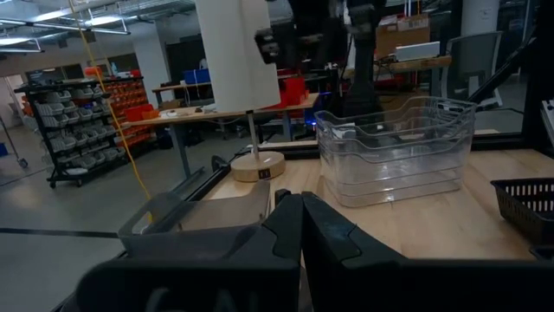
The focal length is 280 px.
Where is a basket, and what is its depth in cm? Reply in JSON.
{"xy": [524, 194], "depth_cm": 39.3}
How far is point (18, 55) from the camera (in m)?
4.75
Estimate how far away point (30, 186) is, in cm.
417.7
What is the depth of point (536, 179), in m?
0.39
